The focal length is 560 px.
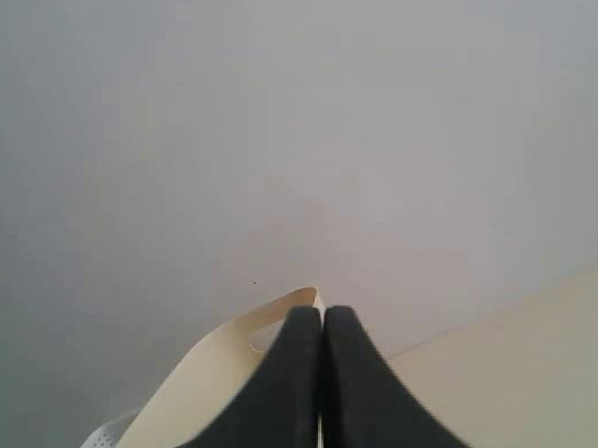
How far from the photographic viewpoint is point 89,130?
666 mm

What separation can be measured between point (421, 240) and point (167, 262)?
1.015ft

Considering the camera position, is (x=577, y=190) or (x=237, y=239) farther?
(x=237, y=239)

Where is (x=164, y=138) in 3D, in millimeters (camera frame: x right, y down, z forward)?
(-156, -99, 656)

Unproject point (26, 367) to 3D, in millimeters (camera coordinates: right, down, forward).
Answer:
(-361, 190, 783)

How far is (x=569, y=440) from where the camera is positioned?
1.428ft

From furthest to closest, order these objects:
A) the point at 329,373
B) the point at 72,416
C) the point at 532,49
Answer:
the point at 72,416 → the point at 532,49 → the point at 329,373

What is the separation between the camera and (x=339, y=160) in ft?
2.081

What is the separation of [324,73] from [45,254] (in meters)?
0.416

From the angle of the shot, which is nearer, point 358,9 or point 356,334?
point 356,334

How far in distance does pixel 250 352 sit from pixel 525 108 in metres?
0.425

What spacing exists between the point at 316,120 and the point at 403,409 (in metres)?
0.562

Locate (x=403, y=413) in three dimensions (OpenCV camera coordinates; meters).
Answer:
(0.014, 0.026, 0.078)

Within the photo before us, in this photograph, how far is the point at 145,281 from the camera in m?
0.718

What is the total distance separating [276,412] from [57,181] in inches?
26.85

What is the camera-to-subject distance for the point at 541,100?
0.583 meters

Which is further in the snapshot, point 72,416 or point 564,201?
point 72,416

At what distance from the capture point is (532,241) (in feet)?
2.074

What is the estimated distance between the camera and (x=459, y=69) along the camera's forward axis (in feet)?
1.919

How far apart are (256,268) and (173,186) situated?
13.9 cm

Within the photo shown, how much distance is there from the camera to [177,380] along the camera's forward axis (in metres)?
0.619

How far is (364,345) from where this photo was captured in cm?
9.8

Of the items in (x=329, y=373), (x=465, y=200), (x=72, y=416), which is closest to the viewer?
(x=329, y=373)
